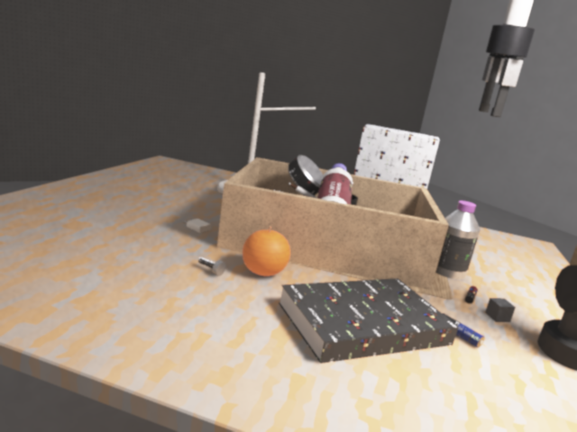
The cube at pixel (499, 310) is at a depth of 69.3 cm.
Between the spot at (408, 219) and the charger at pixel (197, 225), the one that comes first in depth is the spot at (408, 219).
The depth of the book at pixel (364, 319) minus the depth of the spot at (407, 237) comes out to -16.2 cm.
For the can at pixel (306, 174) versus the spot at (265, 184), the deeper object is the spot at (265, 184).
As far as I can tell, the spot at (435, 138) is 97.5 cm from the camera.
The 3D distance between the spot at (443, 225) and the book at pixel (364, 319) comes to 24.4 cm.
